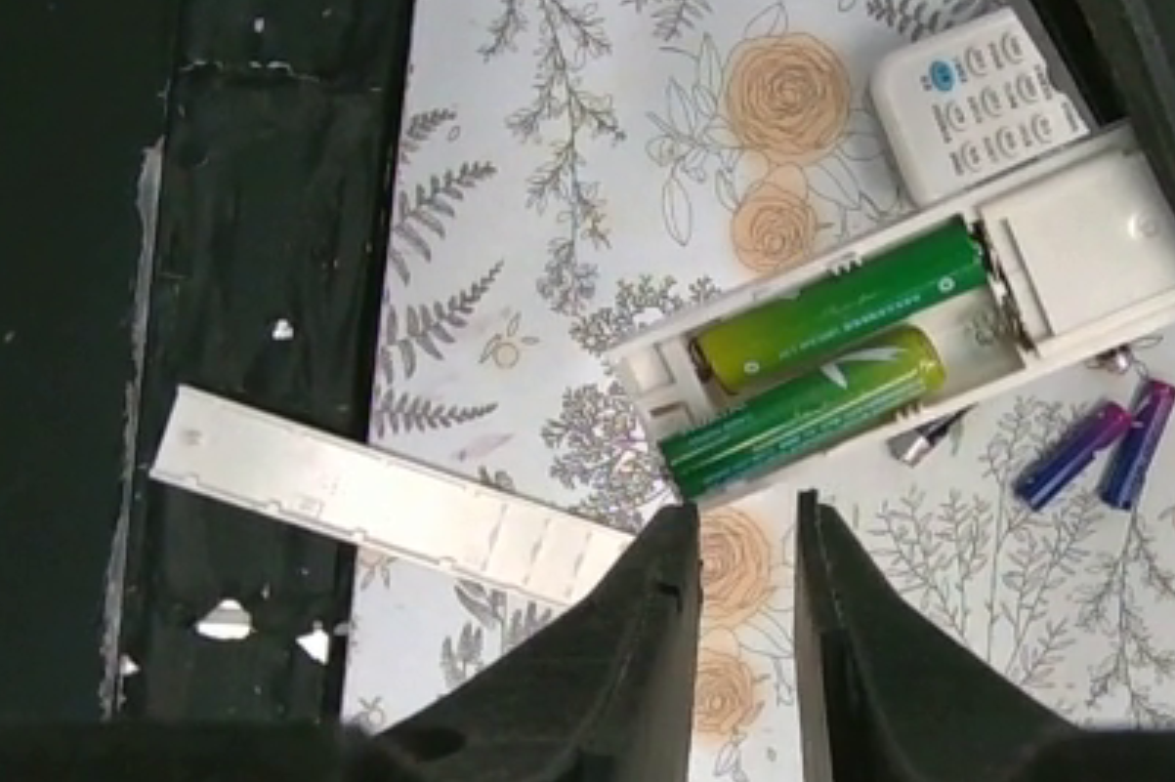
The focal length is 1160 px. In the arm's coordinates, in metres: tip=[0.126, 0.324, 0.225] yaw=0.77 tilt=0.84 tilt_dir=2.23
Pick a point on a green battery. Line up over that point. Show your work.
Green battery: at (810, 323)
Going straight down, the gripper lands at: (731, 503)
Error right in the picture ≈ 0.011 m
Error up in the picture ≈ 0.027 m
Picture right, in the arm's axes = (cos(yaw), sin(yaw)) = (cos(0.77), sin(0.77)) = (0.718, 0.696)
Picture up, in the arm's axes = (-sin(yaw), cos(yaw)) = (-0.696, 0.718)
Move = error right × picture right + error up × picture up = 0.011 × (0.718, 0.696) + 0.027 × (-0.696, 0.718) = (-0.011, 0.027) m
Goal = tip + move = (0.126, 0.324) + (-0.011, 0.027) = (0.115, 0.351) m
Distance to move = √((-0.011)² + 0.027²) = 0.029 m
Lined up before moving (within 0.02 m)? 0.029 ≥ 0.02, so no
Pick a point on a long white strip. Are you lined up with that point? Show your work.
Long white strip: at (259, 461)
Going straight down, the gripper lands at: (731, 503)
Error right in the picture ≈ -0.124 m
Error up in the picture ≈ -0.013 m (measured parallel to the ground, though from here the point appears above the landing spot)
Picture right, in the arm's axes = (cos(yaw), sin(yaw)) = (cos(0.77), sin(0.77)) = (0.718, 0.696)
Picture up, in the arm's axes = (-sin(yaw), cos(yaw)) = (-0.696, 0.718)
Move = error right × picture right + error up × picture up = -0.124 × (0.718, 0.696) + (-0.013) × (-0.696, 0.718) = (-0.080, -0.096) m
Goal = tip + move = (0.126, 0.324) + (-0.080, -0.096) = (0.046, 0.228) m
Distance to move = √((-0.080)² + (-0.096)²) = 0.125 m
Lined up (within 0.02 m)? 0.125 ≥ 0.02, so no
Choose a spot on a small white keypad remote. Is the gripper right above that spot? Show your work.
Small white keypad remote: at (968, 103)
Going straight down, the gripper lands at: (731, 503)
Error right in the picture ≈ 0.085 m
Error up in the picture ≈ 0.092 m
Picture right, in the arm's axes = (cos(yaw), sin(yaw)) = (cos(0.77), sin(0.77)) = (0.718, 0.696)
Picture up, in the arm's axes = (-sin(yaw), cos(yaw)) = (-0.696, 0.718)
Move = error right × picture right + error up × picture up = 0.085 × (0.718, 0.696) + 0.092 × (-0.696, 0.718) = (-0.003, 0.125) m
Goal = tip + move = (0.126, 0.324) + (-0.003, 0.125) = (0.123, 0.449) m
Distance to move = √((-0.003)² + 0.125²) = 0.125 m
Lined up (within 0.02 m)? 0.125 ≥ 0.02, so no
